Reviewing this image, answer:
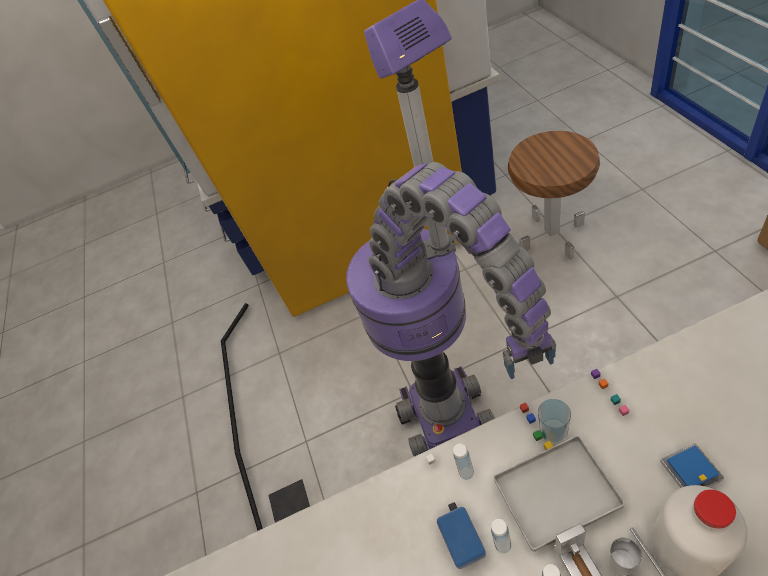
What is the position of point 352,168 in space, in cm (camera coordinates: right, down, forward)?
(-15.7, -59.6, 276.5)

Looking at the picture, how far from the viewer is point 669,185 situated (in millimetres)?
3356

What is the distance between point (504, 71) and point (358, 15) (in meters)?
2.573

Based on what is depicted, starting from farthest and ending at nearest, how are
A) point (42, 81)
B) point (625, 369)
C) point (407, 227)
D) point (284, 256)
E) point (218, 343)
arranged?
point (42, 81)
point (218, 343)
point (284, 256)
point (625, 369)
point (407, 227)

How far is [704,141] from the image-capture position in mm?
3519

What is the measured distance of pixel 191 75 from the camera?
2.190 meters

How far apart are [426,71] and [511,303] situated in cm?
172.1

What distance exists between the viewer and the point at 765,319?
1.734m

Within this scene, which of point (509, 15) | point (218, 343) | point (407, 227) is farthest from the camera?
point (509, 15)

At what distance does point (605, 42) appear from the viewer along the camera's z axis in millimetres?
4360

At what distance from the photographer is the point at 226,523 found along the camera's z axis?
2655mm

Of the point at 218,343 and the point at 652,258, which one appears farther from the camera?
the point at 218,343

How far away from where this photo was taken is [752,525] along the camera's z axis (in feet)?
4.596

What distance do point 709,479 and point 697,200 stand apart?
2.261 meters

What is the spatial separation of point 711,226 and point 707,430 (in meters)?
1.935

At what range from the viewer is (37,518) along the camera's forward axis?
2901 mm

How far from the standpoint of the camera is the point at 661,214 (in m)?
3.231

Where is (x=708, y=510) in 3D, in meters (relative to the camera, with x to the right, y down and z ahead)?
(0.689, 0.473, 1.178)

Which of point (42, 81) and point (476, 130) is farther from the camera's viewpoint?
point (42, 81)

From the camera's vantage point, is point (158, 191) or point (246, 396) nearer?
point (246, 396)

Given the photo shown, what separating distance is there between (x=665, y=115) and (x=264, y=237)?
2.821 m

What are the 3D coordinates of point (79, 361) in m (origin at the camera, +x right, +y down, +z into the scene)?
(-1.944, 0.469, 3.541)

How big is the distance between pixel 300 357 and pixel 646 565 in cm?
212.8
